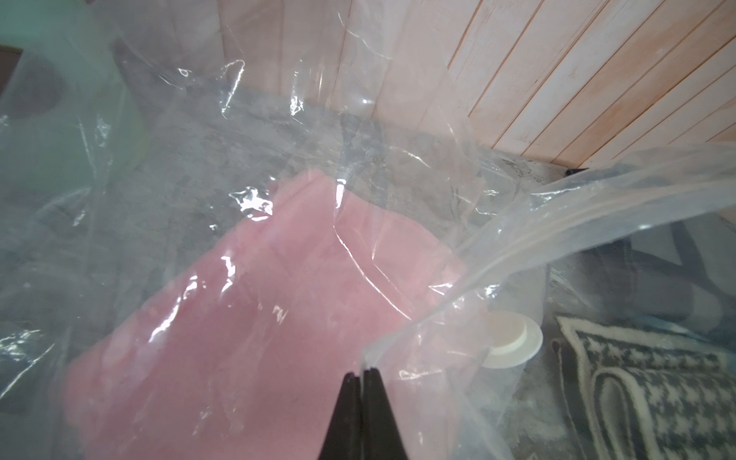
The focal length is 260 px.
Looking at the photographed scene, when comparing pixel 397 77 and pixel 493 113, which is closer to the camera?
pixel 397 77

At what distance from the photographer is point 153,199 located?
219 millimetres

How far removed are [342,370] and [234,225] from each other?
14.7cm

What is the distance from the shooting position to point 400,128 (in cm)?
35.9

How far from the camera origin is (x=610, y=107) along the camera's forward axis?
0.390m

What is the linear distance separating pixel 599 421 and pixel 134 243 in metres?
0.426

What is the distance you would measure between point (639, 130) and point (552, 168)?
0.525 ft

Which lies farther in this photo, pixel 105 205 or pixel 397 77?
pixel 397 77

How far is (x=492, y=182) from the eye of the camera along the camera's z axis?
36.3 cm

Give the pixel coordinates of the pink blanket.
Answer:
[279,319]

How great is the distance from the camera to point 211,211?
229mm

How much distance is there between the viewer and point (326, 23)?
289mm

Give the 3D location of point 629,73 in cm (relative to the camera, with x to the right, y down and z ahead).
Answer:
(36.3, -20.4, 35.0)

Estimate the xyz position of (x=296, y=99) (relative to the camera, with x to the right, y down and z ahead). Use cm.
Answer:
(-8.5, -16.1, 33.0)

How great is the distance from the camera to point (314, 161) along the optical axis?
289 millimetres

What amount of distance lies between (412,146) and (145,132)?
0.965 feet

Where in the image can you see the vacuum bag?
(429, 383)

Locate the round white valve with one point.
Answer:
(510, 339)

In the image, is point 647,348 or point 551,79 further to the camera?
point 551,79

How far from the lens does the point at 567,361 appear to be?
25.7 cm
